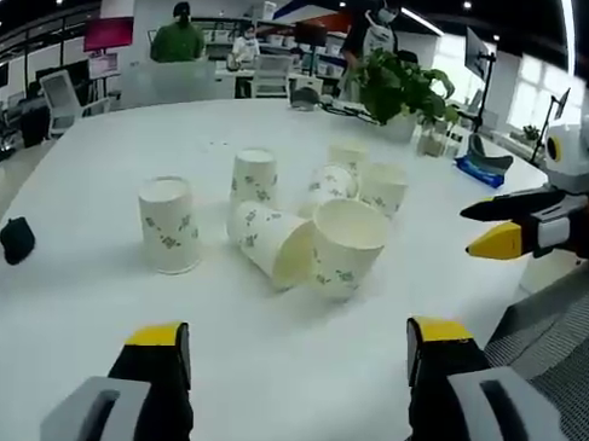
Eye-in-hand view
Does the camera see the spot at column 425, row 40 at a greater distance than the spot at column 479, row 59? yes
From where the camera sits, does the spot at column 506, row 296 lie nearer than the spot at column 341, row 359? no
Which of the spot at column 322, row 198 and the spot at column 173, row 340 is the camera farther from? the spot at column 322, row 198
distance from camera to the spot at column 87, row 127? 24.8 inches
